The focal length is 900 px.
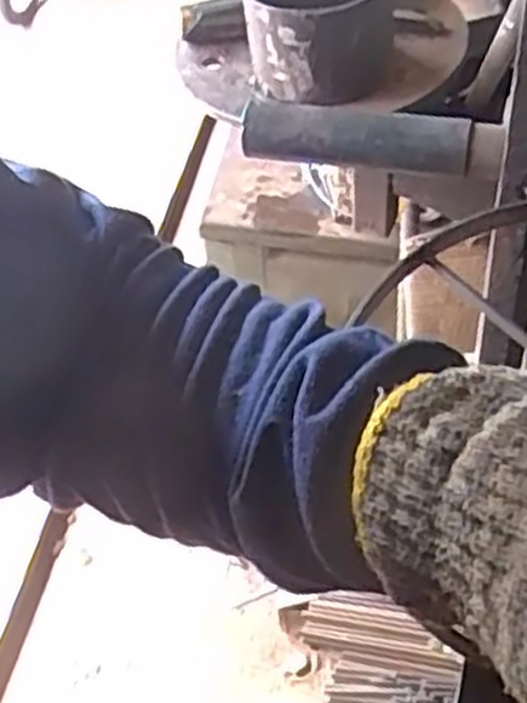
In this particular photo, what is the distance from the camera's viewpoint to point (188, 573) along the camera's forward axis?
1.356 m

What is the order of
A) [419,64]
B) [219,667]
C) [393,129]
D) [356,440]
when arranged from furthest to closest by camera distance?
[219,667] → [419,64] → [393,129] → [356,440]

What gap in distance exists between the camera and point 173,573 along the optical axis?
1.369 metres

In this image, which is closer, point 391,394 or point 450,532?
point 450,532

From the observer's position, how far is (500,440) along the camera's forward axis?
0.696 ft

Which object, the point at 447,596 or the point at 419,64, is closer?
the point at 447,596

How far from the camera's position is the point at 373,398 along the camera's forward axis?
0.238 m

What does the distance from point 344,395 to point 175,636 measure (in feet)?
3.711

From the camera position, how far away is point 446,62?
2.312ft

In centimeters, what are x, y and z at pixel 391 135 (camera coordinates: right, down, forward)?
(7.4, -12.4, 51.3)

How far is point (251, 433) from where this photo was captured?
26.2 cm

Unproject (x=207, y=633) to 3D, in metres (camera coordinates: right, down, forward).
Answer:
(-0.079, 0.402, 1.277)

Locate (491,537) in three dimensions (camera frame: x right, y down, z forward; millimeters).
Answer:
(51, 42, 198)

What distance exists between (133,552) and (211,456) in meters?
1.197

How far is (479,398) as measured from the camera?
23.0cm

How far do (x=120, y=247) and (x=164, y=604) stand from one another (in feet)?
3.583

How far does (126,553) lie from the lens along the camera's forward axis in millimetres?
1427

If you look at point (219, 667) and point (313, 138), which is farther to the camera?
point (219, 667)

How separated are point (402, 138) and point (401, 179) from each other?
308 millimetres

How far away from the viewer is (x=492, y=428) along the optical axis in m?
0.217

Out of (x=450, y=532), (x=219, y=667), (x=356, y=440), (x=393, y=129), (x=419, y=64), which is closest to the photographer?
(x=450, y=532)

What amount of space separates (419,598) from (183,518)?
0.325 ft

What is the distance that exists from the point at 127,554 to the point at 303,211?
2.064 feet
